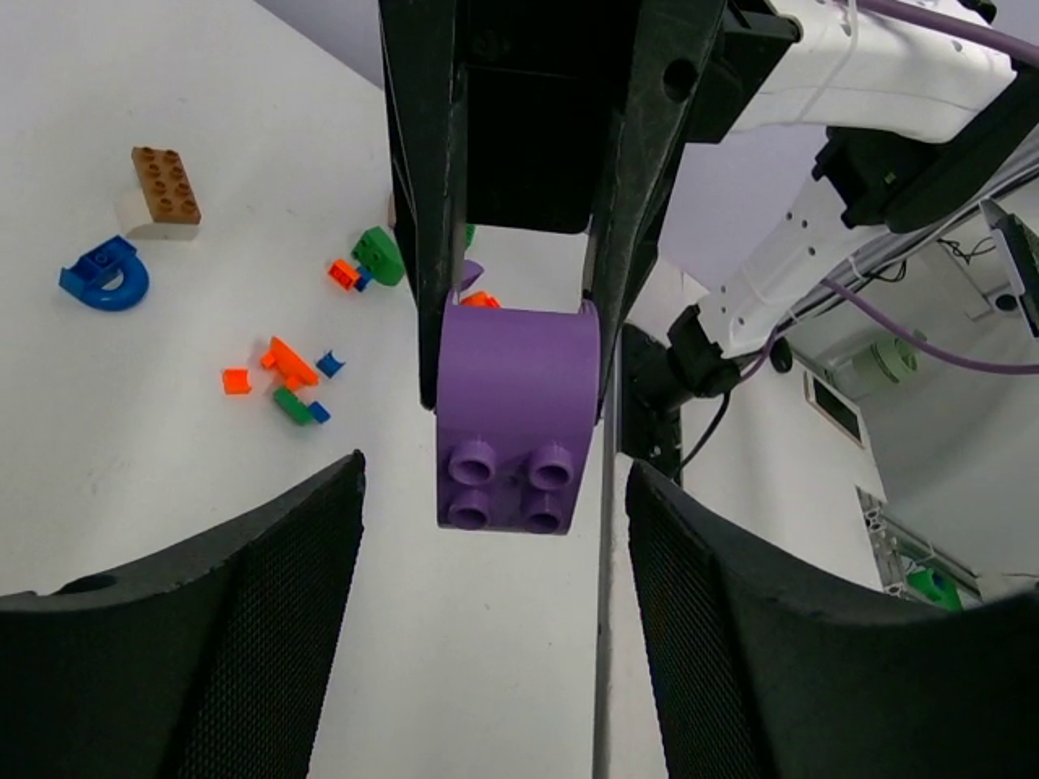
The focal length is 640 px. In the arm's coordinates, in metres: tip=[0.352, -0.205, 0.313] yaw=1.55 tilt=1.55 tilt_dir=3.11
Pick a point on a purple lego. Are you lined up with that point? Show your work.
Purple lego: at (517, 382)
Spot straight below the gripper: (492, 468)
Gap right in the image: about -0.014 m, ignoring height (the point only appears right of the landing spot because of the viewpoint)
Gap up in the image: about -0.001 m
Image right, in the arm's axes = (cos(yaw), sin(yaw)) = (cos(1.55), sin(1.55)) = (0.021, 1.000)
Image up, in the arm's axes = (-sin(yaw), cos(yaw)) = (-1.000, 0.021)
Move = gap right * image right + gap up * image up = -0.014 * (0.021, 1.000) + (-0.001) * (-1.000, 0.021) = (0.001, -0.014) m
Goal = tip + move = (0.352, -0.205) + (0.001, -0.014) = (0.353, -0.219) m
Distance to move = sqrt(0.001^2 + (-0.014)^2) = 0.014 m
Lined up (within 0.02 m)? 0.014 < 0.02, so yes
